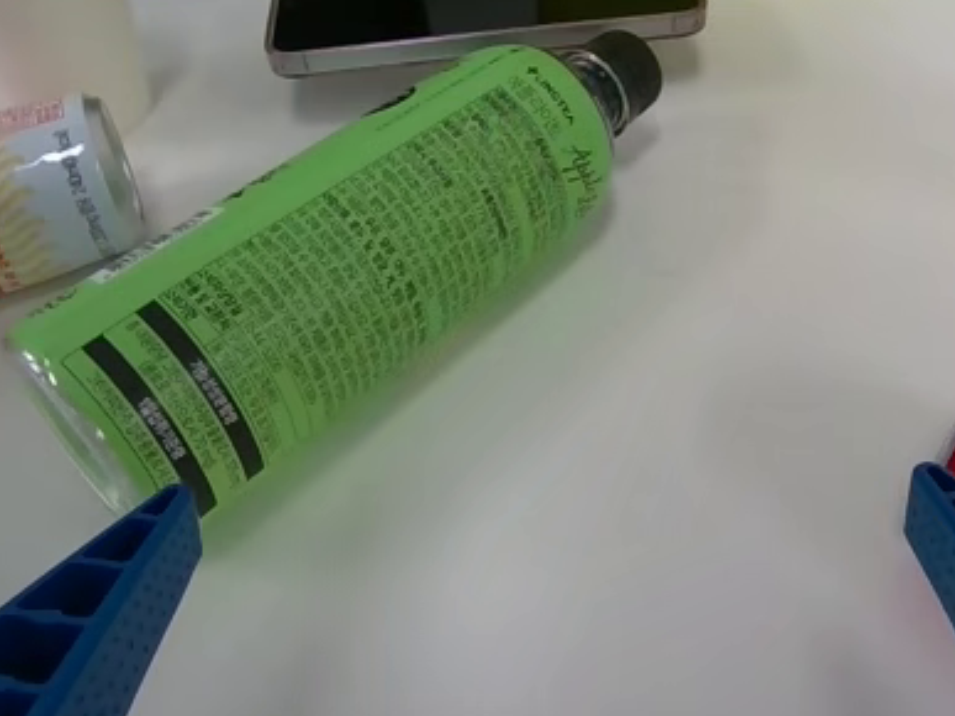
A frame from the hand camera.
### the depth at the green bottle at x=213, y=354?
Roughly 21.0 cm

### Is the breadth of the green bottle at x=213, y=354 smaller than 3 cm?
Nope

